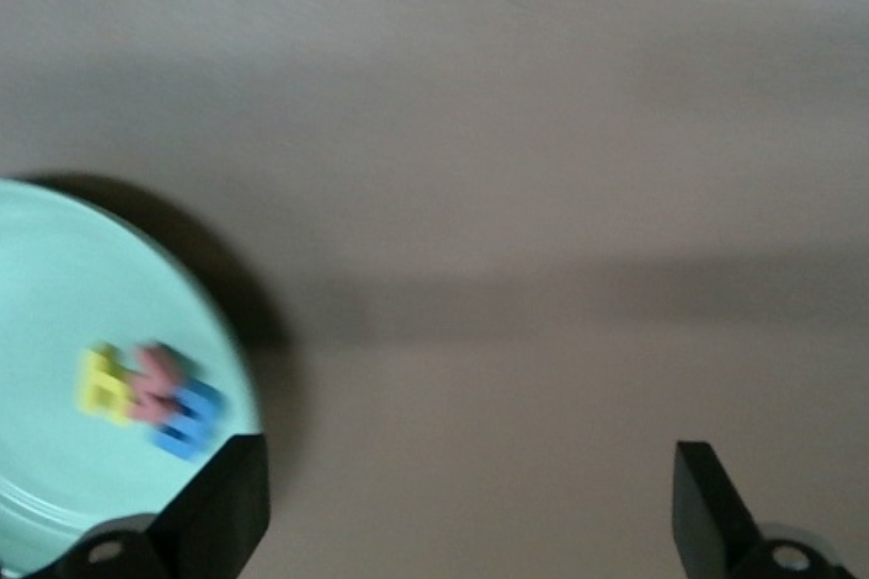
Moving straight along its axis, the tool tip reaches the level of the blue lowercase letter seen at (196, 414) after 0.140m.
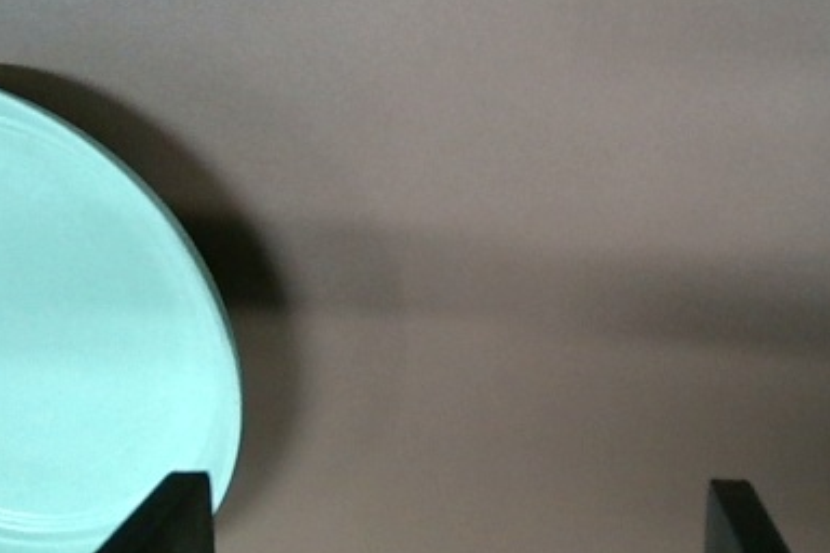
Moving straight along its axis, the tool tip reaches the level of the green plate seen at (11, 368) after 0.137m.
